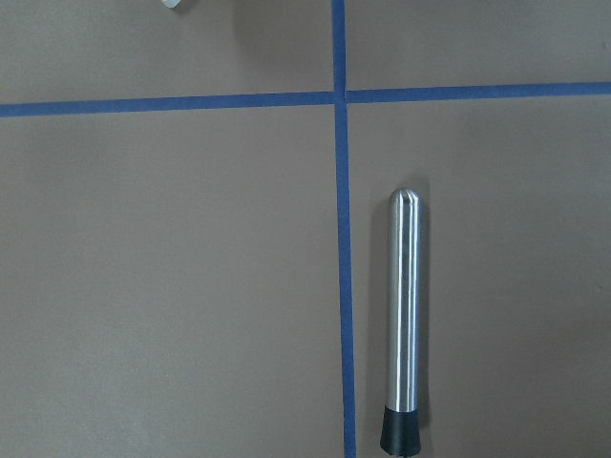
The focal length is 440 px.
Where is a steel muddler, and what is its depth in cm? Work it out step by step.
Pixel: (403, 305)
Opposite edges: (389, 323), (420, 323)
Apparent size = 420 - 389 = 31 px
True size: about 2.5 cm
Distance from the camera = focal length * true size / apparent size = 440 * 2.5 / 31 = 35.5 cm
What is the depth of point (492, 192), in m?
0.353
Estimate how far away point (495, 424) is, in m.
0.372
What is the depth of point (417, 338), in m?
0.354
